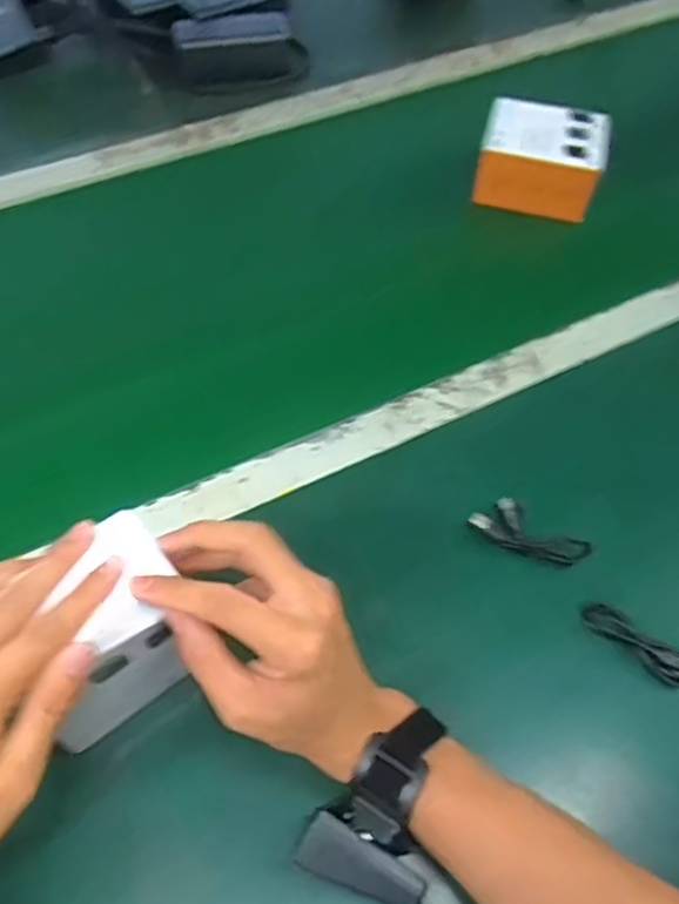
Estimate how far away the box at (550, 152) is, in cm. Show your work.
Endpoints: (480, 147), (605, 169)
Real size: about 13.4 cm
Size in pixels = sqrt((605 - 480)^2 + (169 - 147)^2) = 127 px
Focal length: about 710 px
Depth = focal length * real size / size in pixels = 710 * 13.4 / 127 = 74.9 cm
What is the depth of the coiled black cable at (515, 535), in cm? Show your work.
Endpoints: (479, 512), (572, 565)
Real size: about 7.7 cm
Size in pixels = sqrt((572 - 479)^2 + (565 - 512)^2) = 107 px
Depth = focal length * real size / size in pixels = 710 * 7.7 / 107 = 51.1 cm
